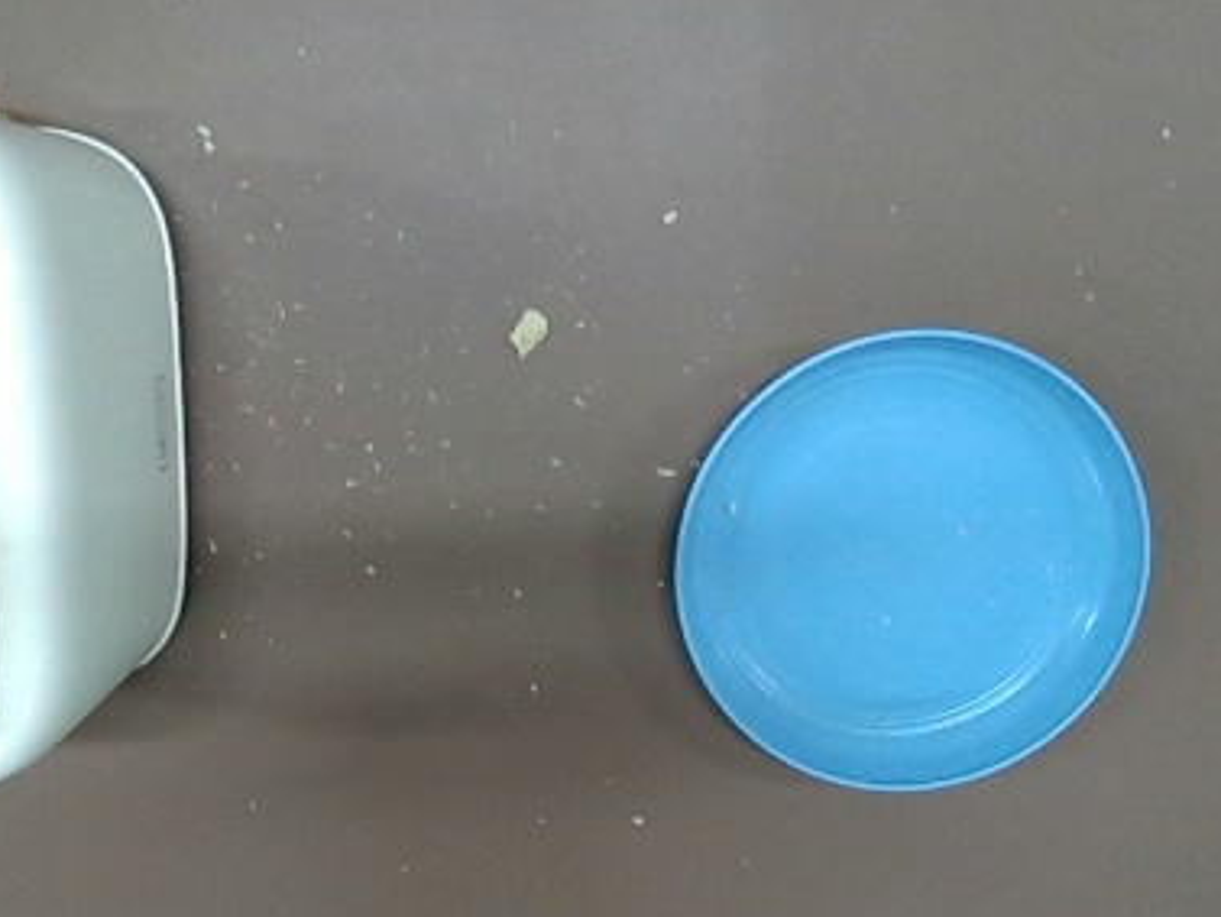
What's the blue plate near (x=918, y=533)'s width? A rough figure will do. It measures about 8 inches.
